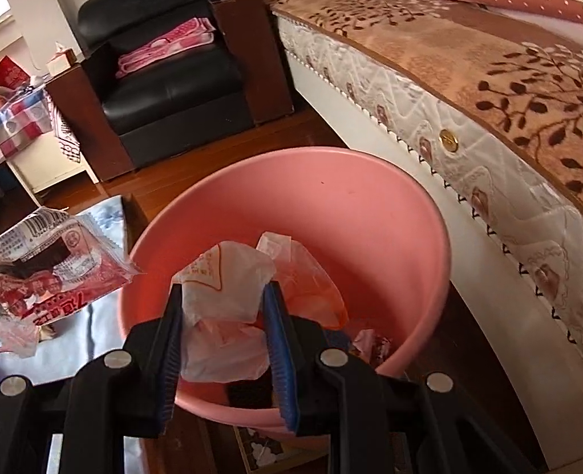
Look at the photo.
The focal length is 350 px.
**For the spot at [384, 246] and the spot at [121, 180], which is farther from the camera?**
The spot at [121, 180]

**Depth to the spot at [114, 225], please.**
About 12.8 in

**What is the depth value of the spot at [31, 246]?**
About 5.0 in

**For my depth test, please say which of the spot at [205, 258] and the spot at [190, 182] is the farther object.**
The spot at [190, 182]

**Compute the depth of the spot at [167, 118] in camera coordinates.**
About 49.6 in

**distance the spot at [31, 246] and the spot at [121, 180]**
About 56.3 in

